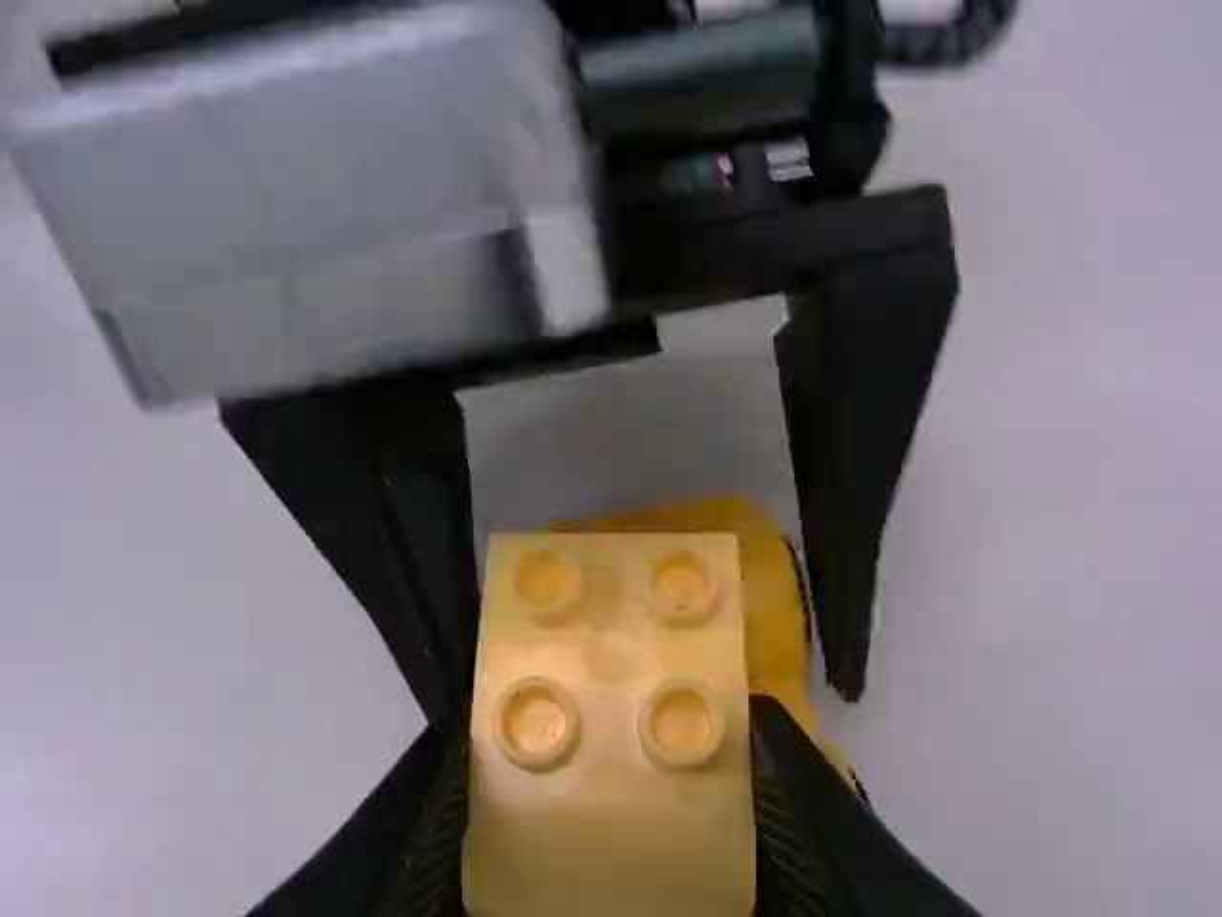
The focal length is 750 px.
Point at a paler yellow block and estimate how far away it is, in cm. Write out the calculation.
Location: (608, 807)
Edges: (472, 725), (747, 725)
Apparent size = 747 - 472 = 275 px
Physical size ≈ 3.1 cm
Depth = focal length * physical size / apparent size = 750 * 3.1 / 275 = 8.5 cm
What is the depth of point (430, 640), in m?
0.135
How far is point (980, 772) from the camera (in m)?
0.148
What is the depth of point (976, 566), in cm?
17.0
